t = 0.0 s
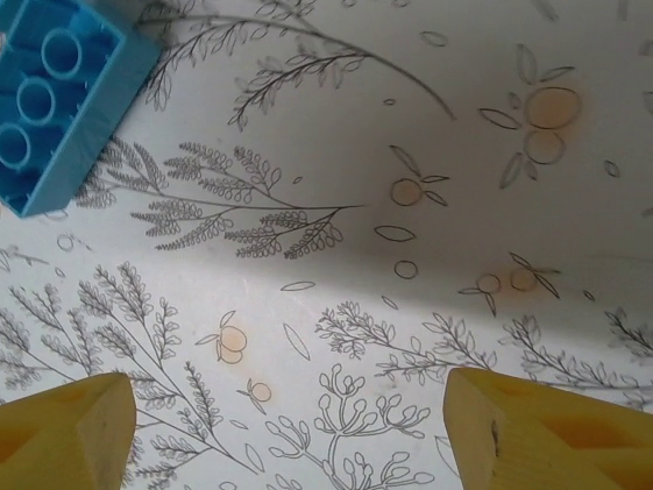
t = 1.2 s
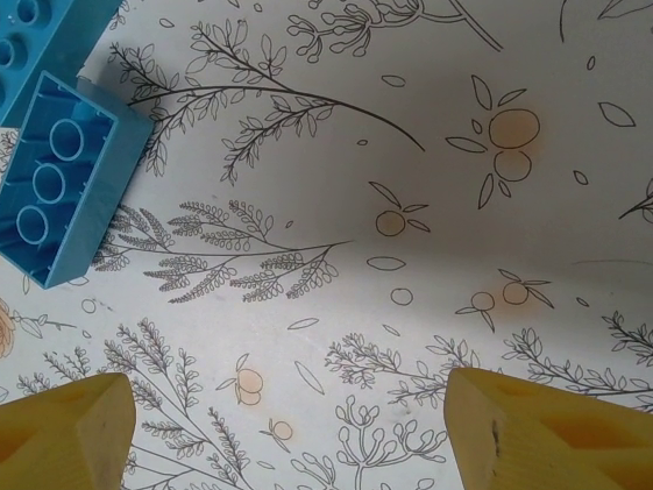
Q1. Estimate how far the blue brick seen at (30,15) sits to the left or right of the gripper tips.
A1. 8.1 centimeters to the left

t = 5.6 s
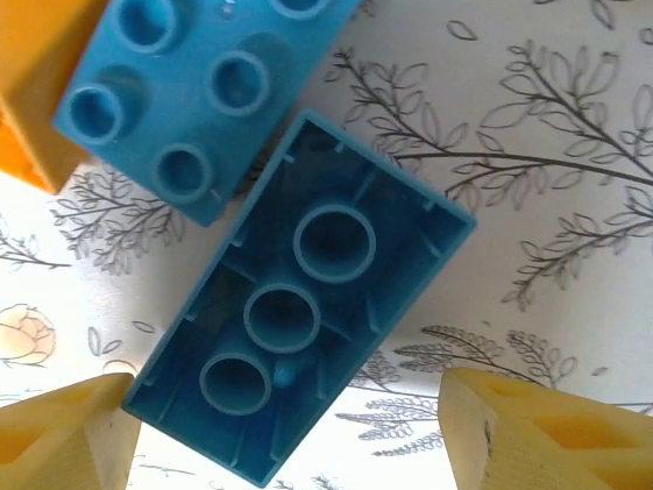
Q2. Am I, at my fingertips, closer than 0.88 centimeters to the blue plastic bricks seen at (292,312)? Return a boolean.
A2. False

